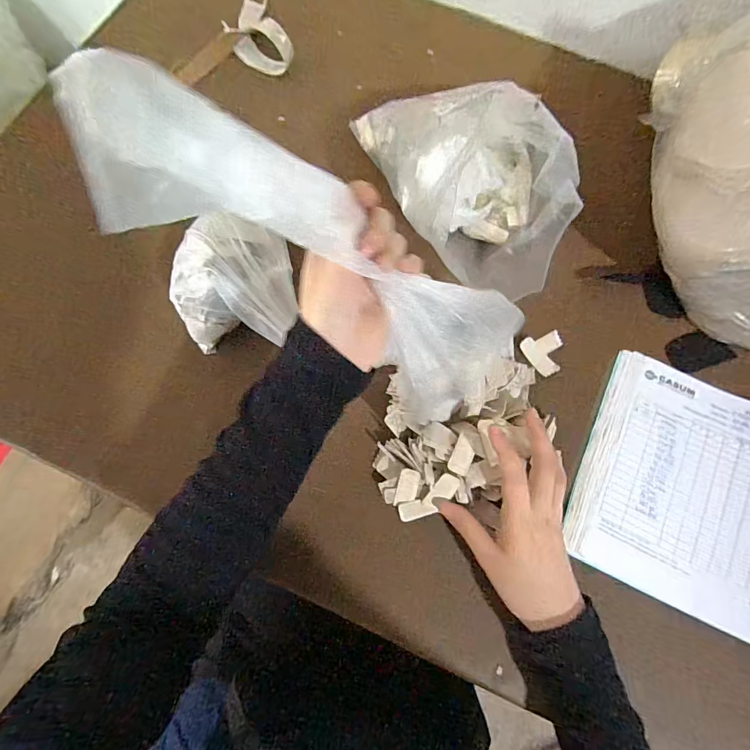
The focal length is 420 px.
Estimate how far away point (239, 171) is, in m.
0.263
